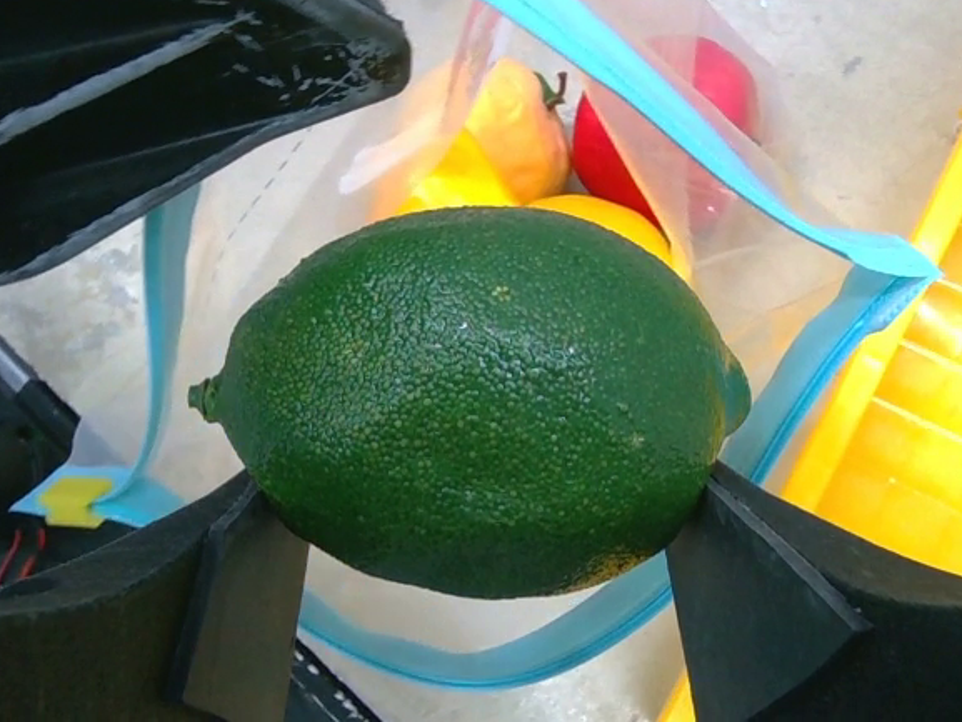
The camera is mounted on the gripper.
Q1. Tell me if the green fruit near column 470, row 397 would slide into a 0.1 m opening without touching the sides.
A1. yes

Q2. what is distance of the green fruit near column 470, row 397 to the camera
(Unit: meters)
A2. It's 0.094 m away.

